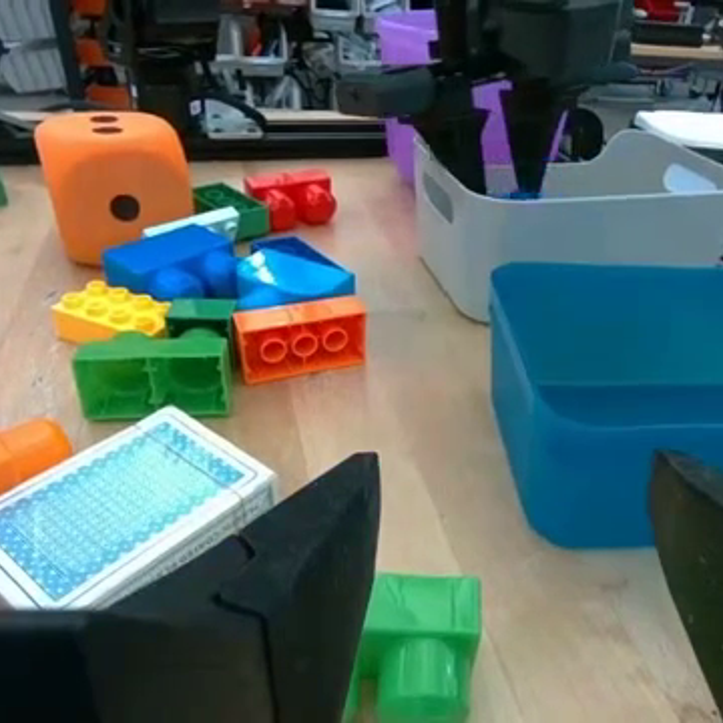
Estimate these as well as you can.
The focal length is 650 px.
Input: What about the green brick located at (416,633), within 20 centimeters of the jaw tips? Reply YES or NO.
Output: YES
